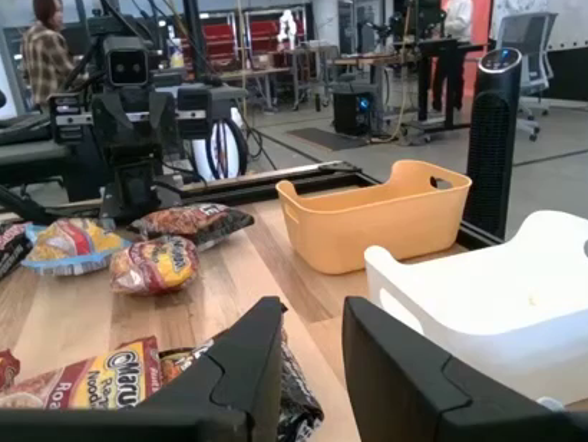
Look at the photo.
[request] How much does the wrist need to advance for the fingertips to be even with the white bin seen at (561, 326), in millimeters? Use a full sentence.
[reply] Only counting the approach direction, the white bin seen at (561, 326) is forward of the fingertip plane by 146 mm.
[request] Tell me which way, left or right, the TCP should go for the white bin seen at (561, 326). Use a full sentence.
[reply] The lateral correction needed for the white bin seen at (561, 326) is to the right.
